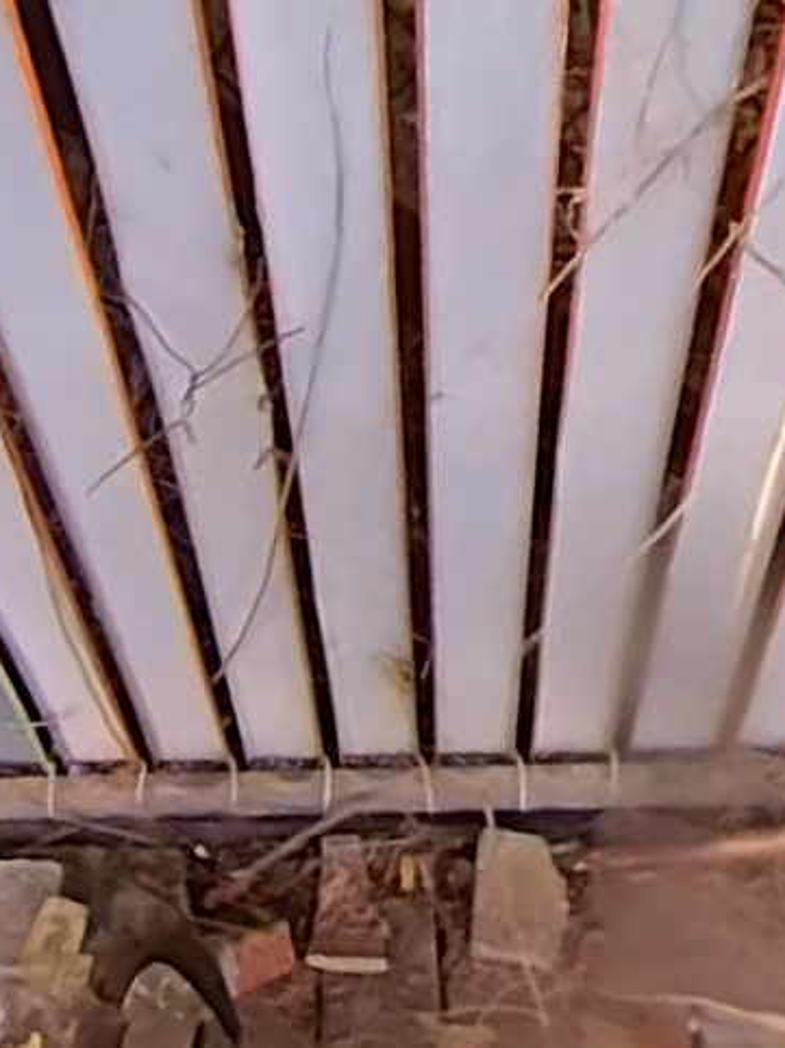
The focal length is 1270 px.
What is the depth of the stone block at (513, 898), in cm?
130.0
